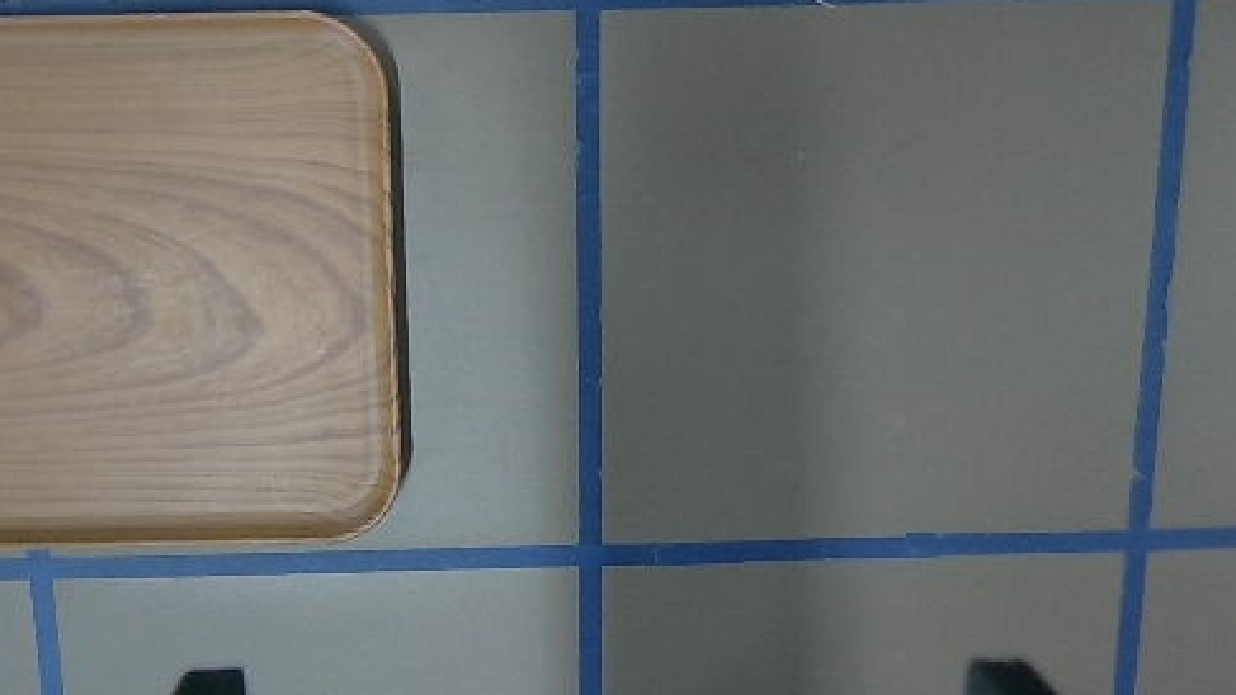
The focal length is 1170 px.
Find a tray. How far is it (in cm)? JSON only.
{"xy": [46, 282], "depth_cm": 49.2}
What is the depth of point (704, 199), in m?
0.49
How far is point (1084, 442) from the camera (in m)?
0.51
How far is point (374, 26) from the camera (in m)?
0.47
